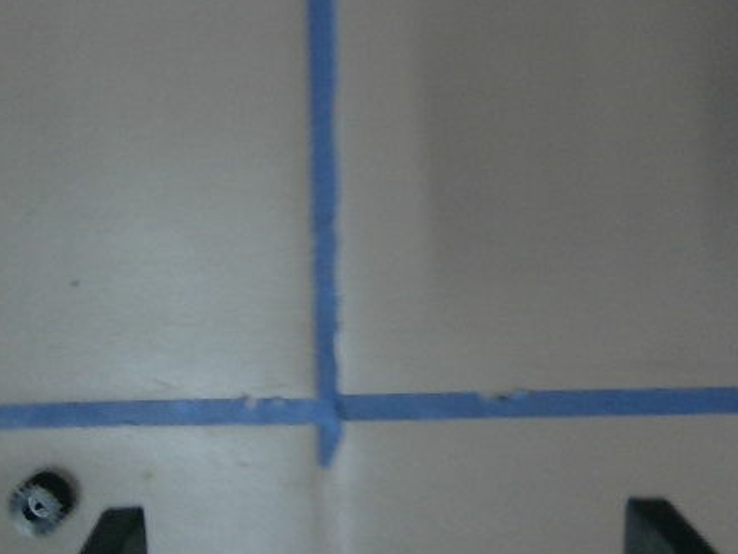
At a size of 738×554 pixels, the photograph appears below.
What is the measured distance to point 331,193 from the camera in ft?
0.915

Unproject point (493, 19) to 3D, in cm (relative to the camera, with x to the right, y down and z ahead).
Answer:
(4.3, -8.8, 26.7)

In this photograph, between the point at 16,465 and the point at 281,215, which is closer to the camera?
the point at 281,215

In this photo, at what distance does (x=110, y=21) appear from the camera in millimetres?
271

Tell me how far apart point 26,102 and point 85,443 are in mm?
130

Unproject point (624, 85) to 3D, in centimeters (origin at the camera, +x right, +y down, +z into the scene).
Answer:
(8.6, -6.5, 26.9)

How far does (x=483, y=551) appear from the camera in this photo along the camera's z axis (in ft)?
0.985

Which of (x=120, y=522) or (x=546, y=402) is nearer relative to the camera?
(x=120, y=522)

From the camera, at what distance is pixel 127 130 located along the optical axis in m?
0.278

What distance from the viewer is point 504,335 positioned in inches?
11.24

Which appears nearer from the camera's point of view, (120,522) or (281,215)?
(120,522)

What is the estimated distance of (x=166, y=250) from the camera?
285 millimetres

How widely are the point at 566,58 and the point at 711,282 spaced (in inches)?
3.65

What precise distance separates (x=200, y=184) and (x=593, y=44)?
14.5cm

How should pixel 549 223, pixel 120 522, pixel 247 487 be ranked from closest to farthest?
1. pixel 120 522
2. pixel 549 223
3. pixel 247 487

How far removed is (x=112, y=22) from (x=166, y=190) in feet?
0.205

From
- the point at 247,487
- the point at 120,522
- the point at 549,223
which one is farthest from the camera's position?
the point at 247,487

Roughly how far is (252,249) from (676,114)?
0.504 ft

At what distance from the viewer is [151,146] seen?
0.279 meters

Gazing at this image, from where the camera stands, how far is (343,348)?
0.947 ft

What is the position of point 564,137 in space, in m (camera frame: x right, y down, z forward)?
(0.067, -0.048, 0.273)

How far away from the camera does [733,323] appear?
28.2 centimetres

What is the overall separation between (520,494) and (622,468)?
0.122 feet
